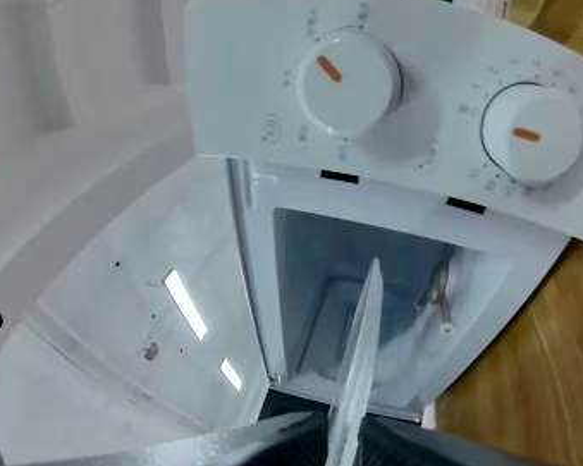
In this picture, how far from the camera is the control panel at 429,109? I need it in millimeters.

The control panel at 429,109 is at a depth of 94mm.

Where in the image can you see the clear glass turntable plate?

I don't see the clear glass turntable plate anywhere in the frame.

